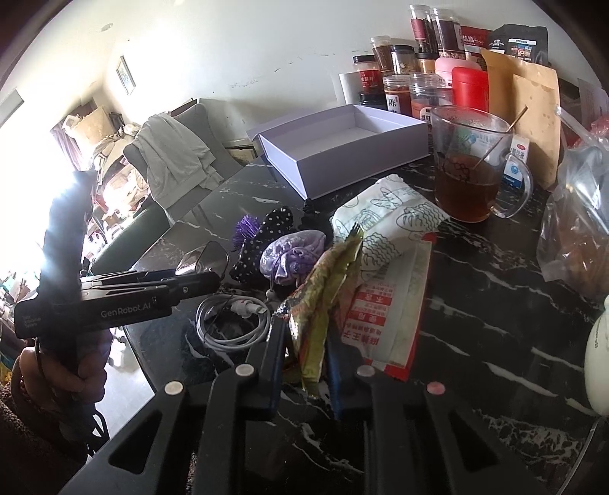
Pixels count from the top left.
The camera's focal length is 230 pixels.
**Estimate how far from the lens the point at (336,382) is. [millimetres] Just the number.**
71

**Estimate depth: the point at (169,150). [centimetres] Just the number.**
82.6

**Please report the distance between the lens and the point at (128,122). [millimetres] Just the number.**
1736

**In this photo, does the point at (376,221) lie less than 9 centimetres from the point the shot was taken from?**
No.

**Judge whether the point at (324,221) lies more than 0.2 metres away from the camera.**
Yes.

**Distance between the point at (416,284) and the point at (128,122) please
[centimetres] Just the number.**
306.1

